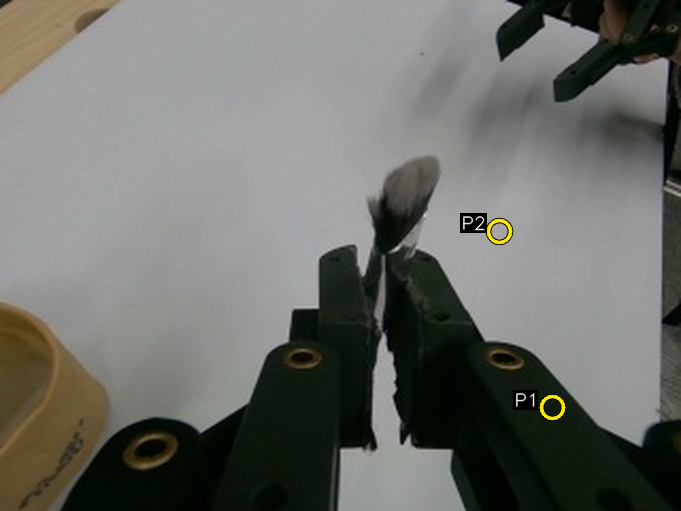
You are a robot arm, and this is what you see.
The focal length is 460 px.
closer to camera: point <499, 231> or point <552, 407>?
point <552, 407>

